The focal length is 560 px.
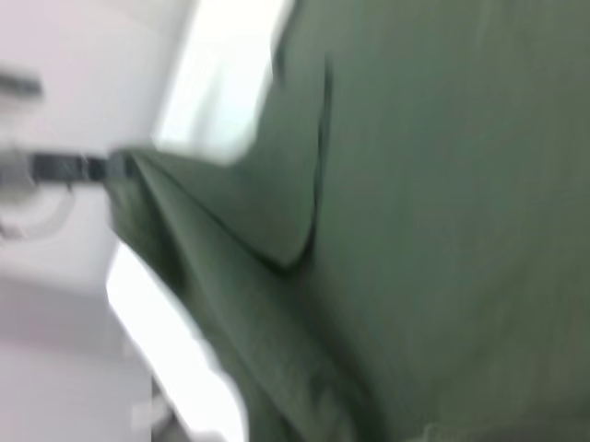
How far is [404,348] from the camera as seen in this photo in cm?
33.9

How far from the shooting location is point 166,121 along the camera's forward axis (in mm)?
890

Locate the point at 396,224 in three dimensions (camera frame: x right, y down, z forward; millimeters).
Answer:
(65, 1, 373)

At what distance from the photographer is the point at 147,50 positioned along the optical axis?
85.5 centimetres

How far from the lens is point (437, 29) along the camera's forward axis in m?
0.390

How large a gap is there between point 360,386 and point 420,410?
5.0 centimetres

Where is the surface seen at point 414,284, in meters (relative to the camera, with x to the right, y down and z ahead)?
(0.071, 0.039, 0.346)

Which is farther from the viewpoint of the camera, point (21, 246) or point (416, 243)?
point (21, 246)

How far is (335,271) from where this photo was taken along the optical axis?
41.4 centimetres

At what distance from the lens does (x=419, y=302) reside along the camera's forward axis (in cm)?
33.8

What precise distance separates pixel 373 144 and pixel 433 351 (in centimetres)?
16.3

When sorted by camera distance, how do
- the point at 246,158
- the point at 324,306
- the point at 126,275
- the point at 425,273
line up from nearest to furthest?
the point at 425,273 → the point at 324,306 → the point at 246,158 → the point at 126,275

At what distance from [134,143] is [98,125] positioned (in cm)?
5.8

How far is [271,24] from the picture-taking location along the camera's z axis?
62.2 centimetres

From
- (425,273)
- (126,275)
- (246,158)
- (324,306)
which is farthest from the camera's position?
(126,275)

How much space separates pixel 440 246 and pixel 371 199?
7.9cm

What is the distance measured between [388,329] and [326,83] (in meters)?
0.238

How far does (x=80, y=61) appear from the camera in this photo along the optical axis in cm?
81.5

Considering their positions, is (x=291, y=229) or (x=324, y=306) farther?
(x=291, y=229)

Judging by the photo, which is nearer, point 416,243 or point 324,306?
point 416,243

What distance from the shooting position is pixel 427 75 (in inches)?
15.19

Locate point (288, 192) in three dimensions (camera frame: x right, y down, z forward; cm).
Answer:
(-1.1, -2.6, 49.6)

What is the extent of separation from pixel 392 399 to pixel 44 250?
73.3cm
